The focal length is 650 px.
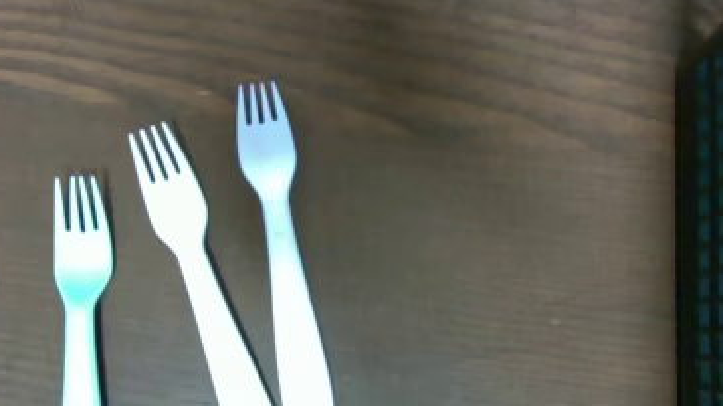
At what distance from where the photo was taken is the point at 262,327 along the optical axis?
0.284 meters

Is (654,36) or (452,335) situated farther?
(654,36)

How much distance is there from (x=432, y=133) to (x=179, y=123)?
0.119 m

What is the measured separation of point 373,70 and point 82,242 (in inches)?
6.15

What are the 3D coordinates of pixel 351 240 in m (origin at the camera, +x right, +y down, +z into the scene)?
(-0.005, 0.018, 0.296)

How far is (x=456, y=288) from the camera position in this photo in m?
0.295

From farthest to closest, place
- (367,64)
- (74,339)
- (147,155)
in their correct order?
(367,64)
(147,155)
(74,339)

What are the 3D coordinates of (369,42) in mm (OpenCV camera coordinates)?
(3, -76, 316)

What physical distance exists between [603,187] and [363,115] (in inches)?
4.65

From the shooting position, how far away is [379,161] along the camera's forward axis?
0.999 feet

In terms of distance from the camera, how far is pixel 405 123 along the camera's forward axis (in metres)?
0.309

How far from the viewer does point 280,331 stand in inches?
11.15

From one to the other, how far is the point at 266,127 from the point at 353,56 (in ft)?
0.182

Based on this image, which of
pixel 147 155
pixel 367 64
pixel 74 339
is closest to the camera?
pixel 74 339

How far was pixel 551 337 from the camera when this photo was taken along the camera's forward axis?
0.966 feet

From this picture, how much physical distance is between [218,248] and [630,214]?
19.3cm

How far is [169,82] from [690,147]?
0.243m

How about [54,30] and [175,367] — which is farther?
[54,30]

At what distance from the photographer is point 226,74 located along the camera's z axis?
30.7 centimetres

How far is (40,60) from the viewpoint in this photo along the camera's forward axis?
0.300m

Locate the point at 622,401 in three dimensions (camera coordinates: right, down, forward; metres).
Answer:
(0.118, 0.090, 0.291)

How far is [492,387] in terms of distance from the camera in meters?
0.288

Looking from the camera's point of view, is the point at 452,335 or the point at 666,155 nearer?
the point at 452,335
